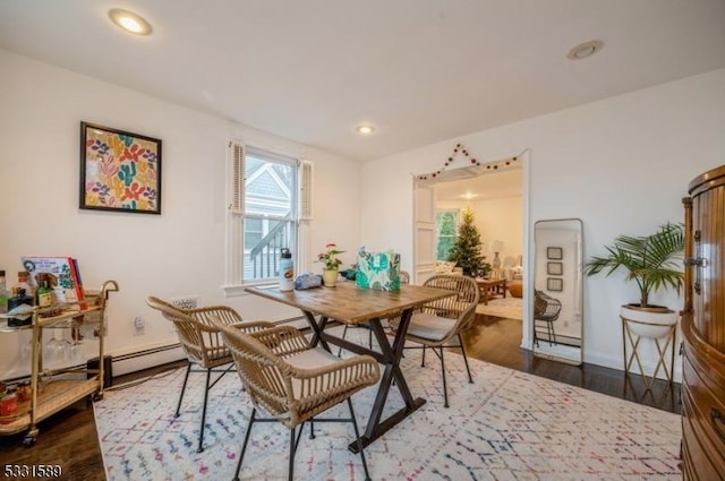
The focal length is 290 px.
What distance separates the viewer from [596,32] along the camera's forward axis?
1.86m

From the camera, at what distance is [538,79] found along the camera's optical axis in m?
2.41

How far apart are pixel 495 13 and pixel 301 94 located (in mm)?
1646

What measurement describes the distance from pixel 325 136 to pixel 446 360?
2.95 metres

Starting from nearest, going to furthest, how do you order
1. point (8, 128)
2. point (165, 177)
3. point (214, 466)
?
point (214, 466) < point (8, 128) < point (165, 177)

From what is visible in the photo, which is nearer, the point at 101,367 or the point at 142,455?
the point at 142,455

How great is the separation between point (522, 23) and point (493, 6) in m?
0.27

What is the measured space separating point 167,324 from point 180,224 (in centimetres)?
97

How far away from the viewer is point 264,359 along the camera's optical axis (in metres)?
1.11

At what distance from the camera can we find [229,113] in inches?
120

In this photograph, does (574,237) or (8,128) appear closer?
(8,128)

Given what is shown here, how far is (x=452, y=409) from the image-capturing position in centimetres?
202

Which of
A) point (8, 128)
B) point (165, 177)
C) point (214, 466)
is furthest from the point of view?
point (165, 177)

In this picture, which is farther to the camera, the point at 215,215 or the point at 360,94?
the point at 215,215

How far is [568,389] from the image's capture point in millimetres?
2309

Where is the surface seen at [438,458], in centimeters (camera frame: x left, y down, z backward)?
(-42, 119, -157)

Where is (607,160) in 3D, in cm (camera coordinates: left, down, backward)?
(-232, -76, -273)

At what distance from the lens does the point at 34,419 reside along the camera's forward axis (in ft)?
5.46

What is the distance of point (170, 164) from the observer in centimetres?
284

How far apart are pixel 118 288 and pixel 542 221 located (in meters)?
4.02

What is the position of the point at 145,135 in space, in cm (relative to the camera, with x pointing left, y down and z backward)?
(201, -98, -268)

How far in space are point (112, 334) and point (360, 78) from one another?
303cm

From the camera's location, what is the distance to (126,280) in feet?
8.38
